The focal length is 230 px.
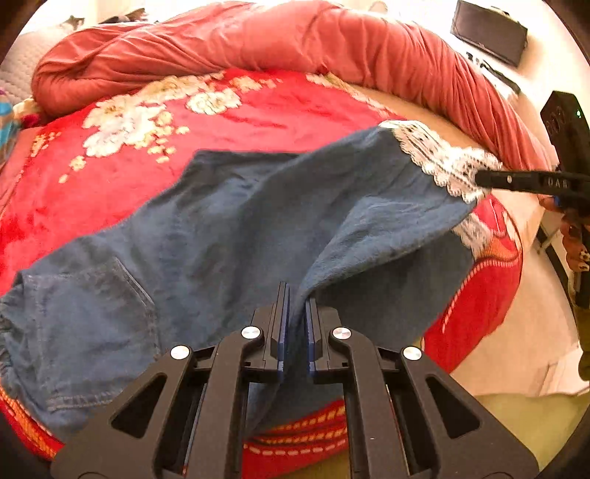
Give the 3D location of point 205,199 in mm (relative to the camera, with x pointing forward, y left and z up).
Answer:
(179, 74, 31)

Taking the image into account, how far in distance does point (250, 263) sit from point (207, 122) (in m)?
0.266

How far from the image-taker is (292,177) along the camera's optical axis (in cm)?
19.6

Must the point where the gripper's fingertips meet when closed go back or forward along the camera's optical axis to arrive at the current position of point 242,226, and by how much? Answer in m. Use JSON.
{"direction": "forward", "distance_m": 0.032}

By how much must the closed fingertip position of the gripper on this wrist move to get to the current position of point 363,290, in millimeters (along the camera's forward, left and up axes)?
(9, -45, -1)

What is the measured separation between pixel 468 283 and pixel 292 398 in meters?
0.192

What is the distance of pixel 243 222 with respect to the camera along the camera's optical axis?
16.4cm

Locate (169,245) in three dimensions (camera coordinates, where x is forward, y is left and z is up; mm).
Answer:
(145, 88, -7)

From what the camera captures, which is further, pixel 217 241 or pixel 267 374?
pixel 217 241

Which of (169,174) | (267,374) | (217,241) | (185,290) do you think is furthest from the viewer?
(169,174)

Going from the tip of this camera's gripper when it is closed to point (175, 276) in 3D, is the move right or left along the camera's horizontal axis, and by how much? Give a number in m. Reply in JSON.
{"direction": "left", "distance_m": 0.077}

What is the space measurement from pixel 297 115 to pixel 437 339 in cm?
36.9

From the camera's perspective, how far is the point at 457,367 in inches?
5.07

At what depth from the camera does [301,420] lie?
0.105 meters

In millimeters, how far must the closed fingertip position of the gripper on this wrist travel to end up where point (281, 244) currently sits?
41

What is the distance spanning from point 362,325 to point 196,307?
0.103 metres

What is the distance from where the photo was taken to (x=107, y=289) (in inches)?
4.73

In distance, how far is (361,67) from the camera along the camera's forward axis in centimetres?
53.3

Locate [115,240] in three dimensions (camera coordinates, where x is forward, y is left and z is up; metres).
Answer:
(0.141, 0.143, -0.004)

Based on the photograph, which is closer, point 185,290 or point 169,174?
point 185,290

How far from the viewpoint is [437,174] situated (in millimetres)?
201

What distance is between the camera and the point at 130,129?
0.270 metres

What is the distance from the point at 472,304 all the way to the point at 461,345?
45mm

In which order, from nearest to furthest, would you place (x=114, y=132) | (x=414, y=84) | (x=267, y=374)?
(x=267, y=374) → (x=114, y=132) → (x=414, y=84)

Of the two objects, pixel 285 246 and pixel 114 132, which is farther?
pixel 114 132

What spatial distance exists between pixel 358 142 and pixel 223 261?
0.590 feet

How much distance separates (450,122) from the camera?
1.861ft
